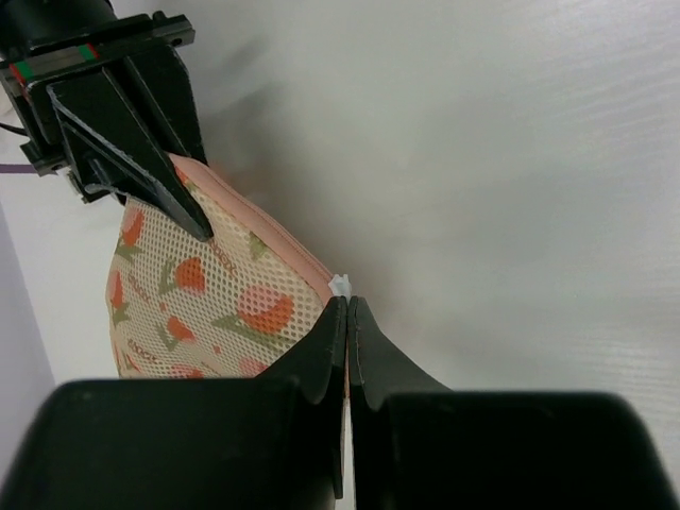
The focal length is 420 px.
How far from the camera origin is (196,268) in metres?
0.191

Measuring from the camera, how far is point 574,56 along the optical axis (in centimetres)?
16.3

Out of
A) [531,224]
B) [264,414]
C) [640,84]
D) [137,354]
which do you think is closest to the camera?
[264,414]

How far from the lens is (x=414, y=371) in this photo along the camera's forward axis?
84 mm

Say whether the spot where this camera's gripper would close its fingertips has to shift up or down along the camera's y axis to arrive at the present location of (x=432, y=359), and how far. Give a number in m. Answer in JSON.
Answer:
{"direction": "down", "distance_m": 0.043}

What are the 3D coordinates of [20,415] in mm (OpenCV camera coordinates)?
(-412, 224, 536)

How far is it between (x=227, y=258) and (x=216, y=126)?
5.57 inches

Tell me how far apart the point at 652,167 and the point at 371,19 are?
0.458 ft

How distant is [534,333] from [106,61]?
217 millimetres

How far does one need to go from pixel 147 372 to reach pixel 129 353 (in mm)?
20

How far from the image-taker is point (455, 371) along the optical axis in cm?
21.9

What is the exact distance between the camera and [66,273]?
1.546 feet

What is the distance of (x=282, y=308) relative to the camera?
0.545ft

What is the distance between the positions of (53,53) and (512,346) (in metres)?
0.232

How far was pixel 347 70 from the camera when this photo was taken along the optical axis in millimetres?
220

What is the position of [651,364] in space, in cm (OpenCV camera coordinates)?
(12.6, 5.0, 16.8)

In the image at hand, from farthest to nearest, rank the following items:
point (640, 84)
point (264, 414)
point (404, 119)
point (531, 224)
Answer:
1. point (404, 119)
2. point (531, 224)
3. point (640, 84)
4. point (264, 414)

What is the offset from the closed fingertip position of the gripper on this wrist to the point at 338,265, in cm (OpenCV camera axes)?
(-0.3, -0.7, 9.9)

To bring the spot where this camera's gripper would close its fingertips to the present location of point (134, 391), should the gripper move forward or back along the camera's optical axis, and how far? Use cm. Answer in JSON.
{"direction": "back", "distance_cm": 11.3}

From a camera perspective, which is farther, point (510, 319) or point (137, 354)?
point (137, 354)

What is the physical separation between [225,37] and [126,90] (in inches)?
4.24

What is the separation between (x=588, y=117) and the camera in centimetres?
16.5

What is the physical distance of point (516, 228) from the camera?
0.188m

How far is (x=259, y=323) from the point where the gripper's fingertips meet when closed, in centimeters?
4.7

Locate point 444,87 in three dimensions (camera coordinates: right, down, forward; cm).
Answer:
(4.7, -7.1, 19.3)

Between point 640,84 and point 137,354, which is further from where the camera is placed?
point 137,354
